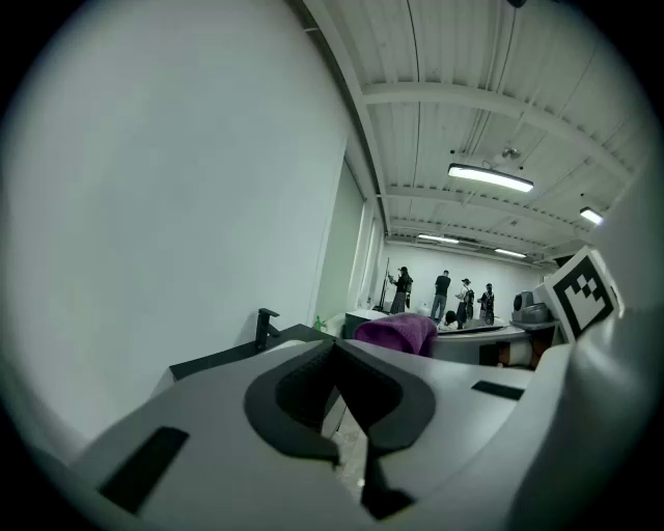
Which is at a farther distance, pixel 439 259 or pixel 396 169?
pixel 439 259

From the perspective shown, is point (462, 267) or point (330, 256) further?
point (462, 267)

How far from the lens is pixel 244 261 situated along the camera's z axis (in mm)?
620

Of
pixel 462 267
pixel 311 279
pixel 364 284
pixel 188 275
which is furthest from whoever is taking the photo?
pixel 462 267

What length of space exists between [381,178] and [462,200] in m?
1.66

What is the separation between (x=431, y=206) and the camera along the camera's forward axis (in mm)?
3218

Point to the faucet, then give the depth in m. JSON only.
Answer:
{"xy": [268, 328], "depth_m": 0.653}

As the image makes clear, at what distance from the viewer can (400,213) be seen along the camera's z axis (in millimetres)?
3952

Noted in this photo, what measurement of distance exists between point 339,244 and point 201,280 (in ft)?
5.73

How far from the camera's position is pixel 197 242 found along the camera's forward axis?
42.5 centimetres

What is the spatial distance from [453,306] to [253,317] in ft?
19.35

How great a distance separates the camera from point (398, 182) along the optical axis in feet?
8.71

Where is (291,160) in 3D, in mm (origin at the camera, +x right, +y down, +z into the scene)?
(-230, -578, 751)

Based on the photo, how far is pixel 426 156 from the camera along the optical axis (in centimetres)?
180.7

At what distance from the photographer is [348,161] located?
1.88 m

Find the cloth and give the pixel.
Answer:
(395, 334)

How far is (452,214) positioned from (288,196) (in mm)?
4092

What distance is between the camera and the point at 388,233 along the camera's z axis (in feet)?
15.22

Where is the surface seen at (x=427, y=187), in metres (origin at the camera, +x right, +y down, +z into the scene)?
(1.814, -1.493, 2.542)
